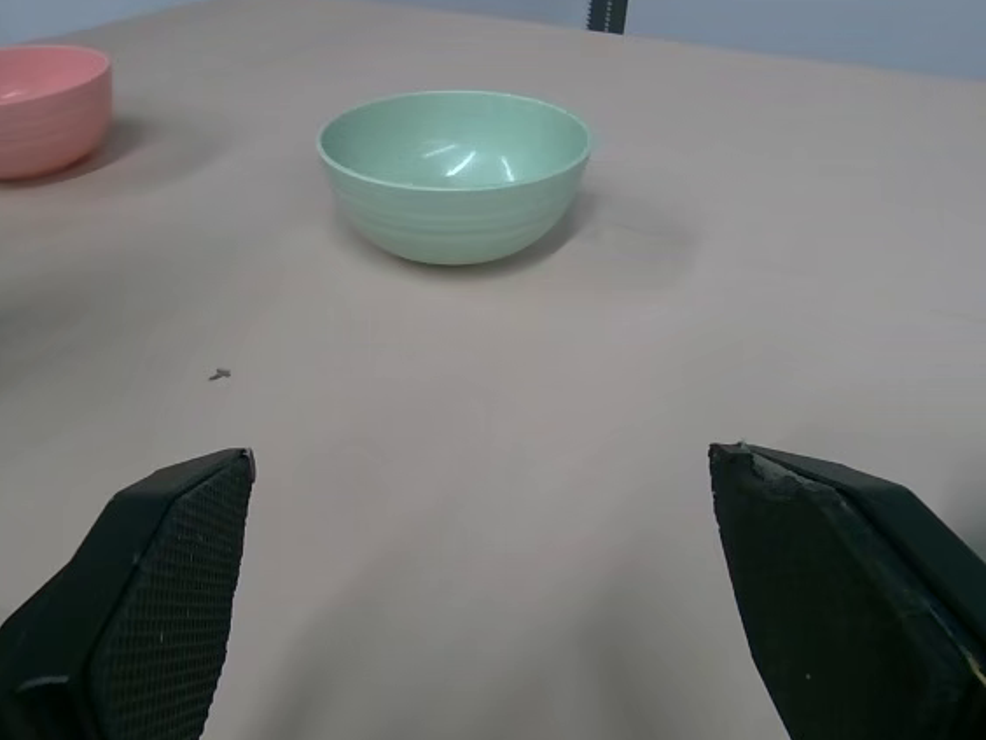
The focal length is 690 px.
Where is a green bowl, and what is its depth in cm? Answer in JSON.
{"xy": [455, 170], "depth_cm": 37.8}
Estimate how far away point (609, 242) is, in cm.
35.7
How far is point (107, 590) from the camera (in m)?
0.06
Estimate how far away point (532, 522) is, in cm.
21.8
